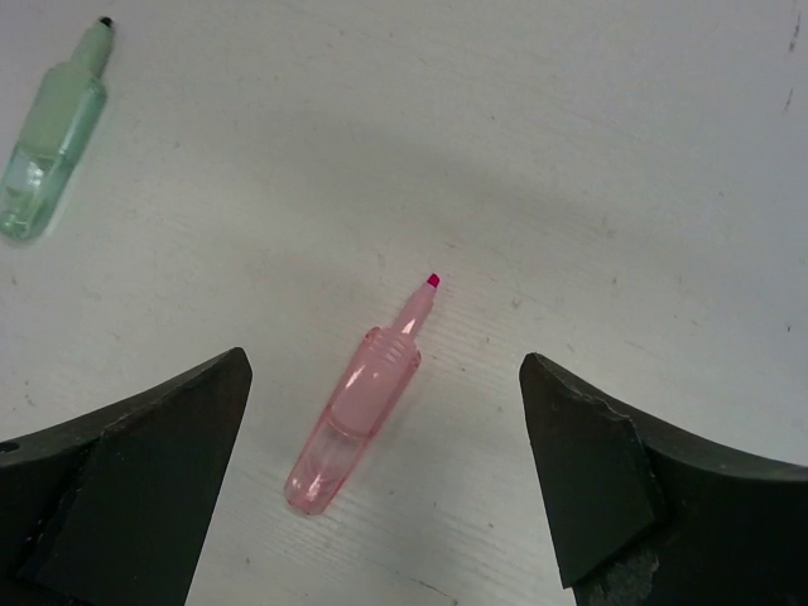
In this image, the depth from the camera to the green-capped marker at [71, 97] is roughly 231 mm.
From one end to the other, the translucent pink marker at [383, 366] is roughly 116 mm.
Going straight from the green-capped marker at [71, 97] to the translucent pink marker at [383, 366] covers 195 mm.
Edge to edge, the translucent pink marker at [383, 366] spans 25 mm.
